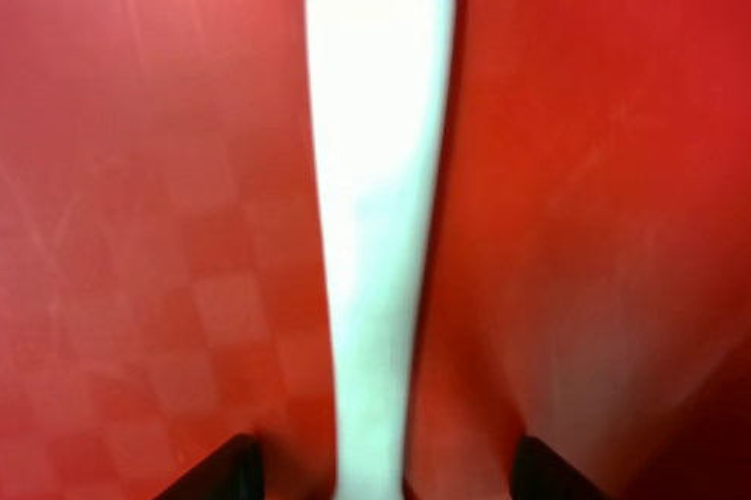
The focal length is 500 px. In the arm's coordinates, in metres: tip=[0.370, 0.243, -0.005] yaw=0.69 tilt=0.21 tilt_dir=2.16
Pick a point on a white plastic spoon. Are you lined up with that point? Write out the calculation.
White plastic spoon: pixel (376, 277)
Going straight down, the gripper lands at: (383, 458)
Gap right in the picture: about -0.001 m
Gap up in the picture: about 0.035 m
Picture right, in the arm's axes = (cos(yaw), sin(yaw)) = (cos(0.69), sin(0.69)) = (0.771, 0.637)
Picture up, in the arm's axes = (-sin(yaw), cos(yaw)) = (-0.637, 0.771)
Move = gap right * picture right + gap up * picture up = -0.001 * (0.771, 0.637) + 0.035 * (-0.637, 0.771) = (-0.023, 0.026) m
Goal = tip + move = (0.370, 0.243) + (-0.023, 0.026) = (0.347, 0.269) m
Length of the move = sqrt((-0.023)^2 + 0.026^2) = 0.035 m
Lined up (within 0.02 m)? 0.035 >= 0.02, so no
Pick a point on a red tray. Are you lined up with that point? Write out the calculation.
Red tray: pixel (80, 231)
Going straight down, the gripper lands at: (383, 458)
Gap right in the picture: about -0.054 m
Gap up in the picture: about 0.042 m
Picture right, in the arm's axes = (cos(yaw), sin(yaw)) = (cos(0.69), sin(0.69)) = (0.771, 0.637)
Picture up, in the arm's axes = (-sin(yaw), cos(yaw)) = (-0.637, 0.771)
Move = gap right * picture right + gap up * picture up = -0.054 * (0.771, 0.637) + 0.042 * (-0.637, 0.771) = (-0.068, -0.002) m
Goal = tip + move = (0.370, 0.243) + (-0.068, -0.002) = (0.302, 0.241) m
Length of the move = sqrt((-0.068)^2 + (-0.002)^2) = 0.068 m
Lined up (within 0.02 m)? 0.068 >= 0.02, so no
